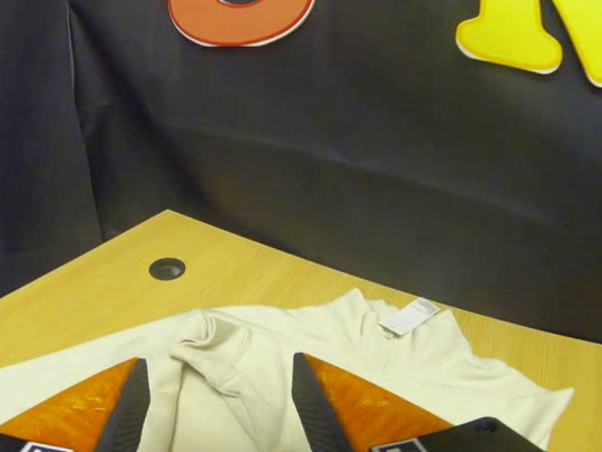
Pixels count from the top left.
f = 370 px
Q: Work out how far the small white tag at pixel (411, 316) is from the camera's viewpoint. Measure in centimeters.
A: 44.2 centimeters.
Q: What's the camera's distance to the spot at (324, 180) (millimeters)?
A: 476 millimeters.
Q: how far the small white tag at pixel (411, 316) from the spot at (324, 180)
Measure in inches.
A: 9.2 inches.
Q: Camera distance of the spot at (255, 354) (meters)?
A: 0.364 meters.
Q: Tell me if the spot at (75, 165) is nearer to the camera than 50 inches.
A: Yes.
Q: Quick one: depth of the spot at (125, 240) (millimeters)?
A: 552 millimeters.
